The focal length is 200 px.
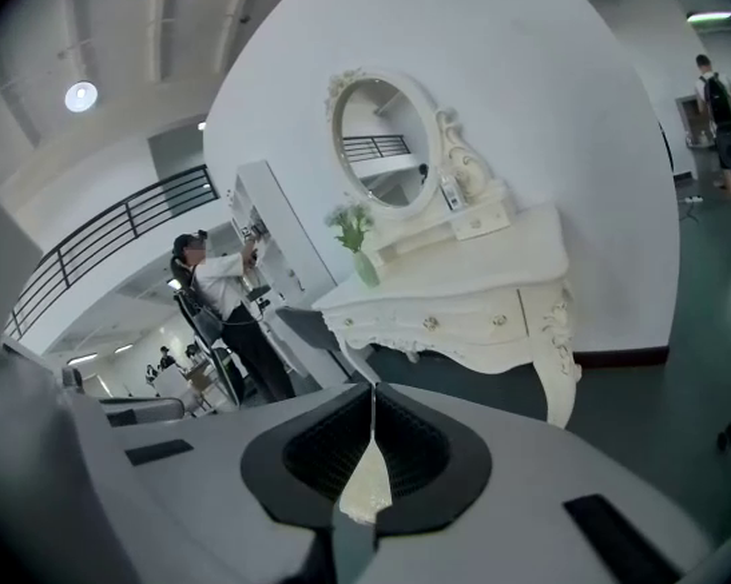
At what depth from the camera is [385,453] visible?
96mm

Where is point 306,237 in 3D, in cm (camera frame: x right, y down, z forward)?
(-46.9, -43.1, 154.9)

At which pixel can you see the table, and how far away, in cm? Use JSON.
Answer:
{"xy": [475, 300], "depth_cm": 34.9}

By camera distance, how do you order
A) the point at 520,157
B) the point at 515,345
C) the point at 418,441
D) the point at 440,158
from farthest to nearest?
the point at 440,158 > the point at 520,157 > the point at 515,345 > the point at 418,441

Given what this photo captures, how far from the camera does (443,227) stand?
684 mm

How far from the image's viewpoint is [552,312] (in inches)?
10.47

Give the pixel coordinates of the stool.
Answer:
(366, 481)

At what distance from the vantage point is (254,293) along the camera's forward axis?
248.3cm

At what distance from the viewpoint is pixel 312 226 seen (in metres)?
1.443

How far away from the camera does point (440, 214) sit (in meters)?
0.681

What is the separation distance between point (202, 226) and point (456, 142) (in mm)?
3810

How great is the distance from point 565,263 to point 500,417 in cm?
29.8

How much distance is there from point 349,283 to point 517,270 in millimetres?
745

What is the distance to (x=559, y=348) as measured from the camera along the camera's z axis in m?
0.282

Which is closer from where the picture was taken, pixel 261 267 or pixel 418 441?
pixel 418 441

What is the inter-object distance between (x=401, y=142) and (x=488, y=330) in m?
0.766

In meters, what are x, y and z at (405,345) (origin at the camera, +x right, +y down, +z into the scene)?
(0.129, 0.175, 0.642)

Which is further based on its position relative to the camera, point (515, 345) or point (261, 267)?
point (261, 267)

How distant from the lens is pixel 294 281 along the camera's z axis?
2.170m
